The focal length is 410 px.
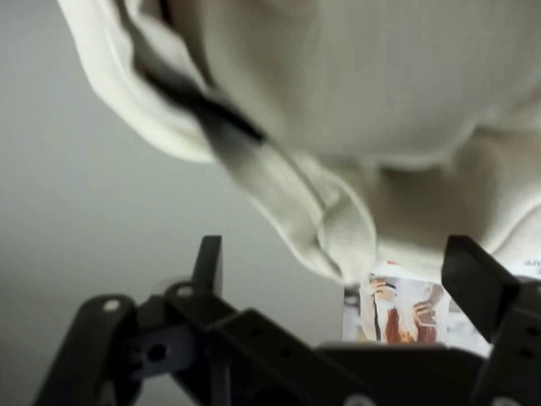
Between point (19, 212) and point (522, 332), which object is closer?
point (522, 332)

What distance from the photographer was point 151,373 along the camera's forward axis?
4.48 inches

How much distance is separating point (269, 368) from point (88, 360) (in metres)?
0.04

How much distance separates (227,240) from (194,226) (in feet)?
0.25

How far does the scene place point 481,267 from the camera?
137mm

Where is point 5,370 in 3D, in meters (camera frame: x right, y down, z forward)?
(-0.703, 0.446, 1.071)

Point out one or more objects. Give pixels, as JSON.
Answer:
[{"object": "beige sweatshirt", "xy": [397, 84]}]

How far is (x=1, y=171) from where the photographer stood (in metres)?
0.98

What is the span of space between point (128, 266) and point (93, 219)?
132 mm

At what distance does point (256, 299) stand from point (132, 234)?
0.30m

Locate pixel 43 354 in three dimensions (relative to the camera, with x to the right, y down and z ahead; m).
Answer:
(-0.565, 0.378, 1.006)

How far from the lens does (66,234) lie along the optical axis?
92.4cm

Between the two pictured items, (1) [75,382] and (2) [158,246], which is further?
(2) [158,246]

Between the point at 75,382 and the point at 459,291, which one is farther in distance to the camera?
the point at 459,291

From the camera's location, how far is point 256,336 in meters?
0.09

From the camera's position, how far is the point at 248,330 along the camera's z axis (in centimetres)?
9.2

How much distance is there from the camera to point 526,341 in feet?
0.30

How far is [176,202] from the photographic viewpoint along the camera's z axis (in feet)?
2.63
